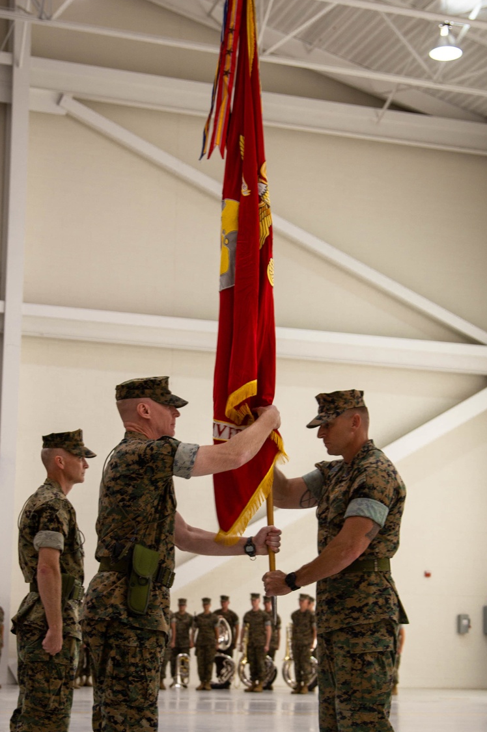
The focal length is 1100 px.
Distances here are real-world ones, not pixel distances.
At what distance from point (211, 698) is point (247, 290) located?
11.1 metres

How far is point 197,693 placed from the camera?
53.4ft

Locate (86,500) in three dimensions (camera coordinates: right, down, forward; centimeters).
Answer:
(-259, 224, 1802)

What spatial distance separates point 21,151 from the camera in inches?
710

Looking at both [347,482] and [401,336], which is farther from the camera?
[401,336]

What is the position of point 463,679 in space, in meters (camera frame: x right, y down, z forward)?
(4.01, 5.74, 19.86)

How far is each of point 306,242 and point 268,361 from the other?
47.9ft

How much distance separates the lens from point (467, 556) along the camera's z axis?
799 inches

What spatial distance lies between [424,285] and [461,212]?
179cm

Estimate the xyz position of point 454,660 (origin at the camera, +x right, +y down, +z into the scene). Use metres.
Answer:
(3.84, 5.37, 19.81)

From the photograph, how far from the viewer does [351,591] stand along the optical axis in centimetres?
426

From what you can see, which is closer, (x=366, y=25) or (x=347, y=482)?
(x=347, y=482)

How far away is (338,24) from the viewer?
19482 mm

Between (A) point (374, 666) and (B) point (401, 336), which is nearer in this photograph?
(A) point (374, 666)

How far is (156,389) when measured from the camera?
4.19 m

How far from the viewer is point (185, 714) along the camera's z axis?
11974 millimetres

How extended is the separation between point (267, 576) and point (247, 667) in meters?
14.5

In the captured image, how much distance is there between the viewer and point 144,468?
4.02 metres

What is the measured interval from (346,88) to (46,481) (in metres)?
17.2

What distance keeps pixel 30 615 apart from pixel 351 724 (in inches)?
60.4

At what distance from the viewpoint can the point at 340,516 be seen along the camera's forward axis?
4.43 m
